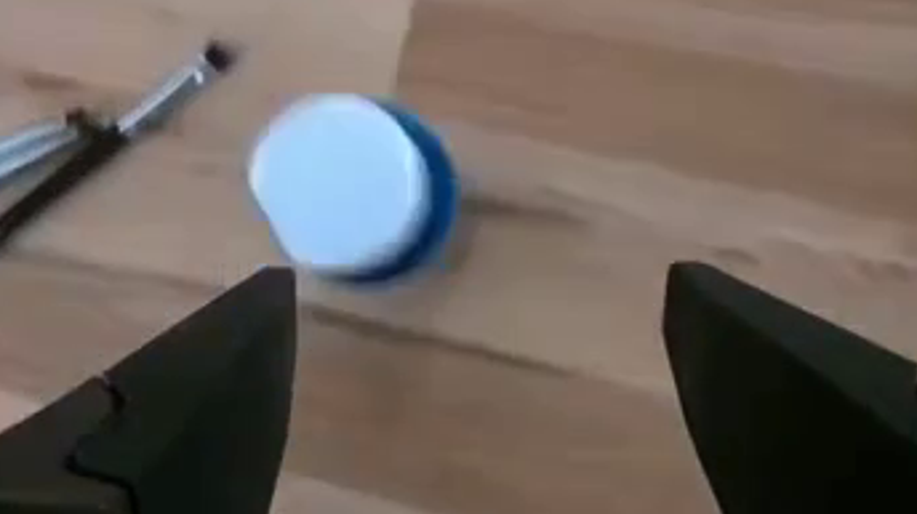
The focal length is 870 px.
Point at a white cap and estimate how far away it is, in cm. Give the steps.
Position in the image: (339, 182)
Edges: (299, 101), (386, 266)
Size in the image = √((386 − 299)² + (266 − 101)²) = 187 px
Actual size ≈ 2.9 cm
Depth = focal length × actual size ÷ size in the image = 870 × 2.9 ÷ 187 = 13.5 cm
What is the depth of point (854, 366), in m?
0.07
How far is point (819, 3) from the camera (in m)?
0.23
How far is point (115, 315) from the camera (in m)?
0.24
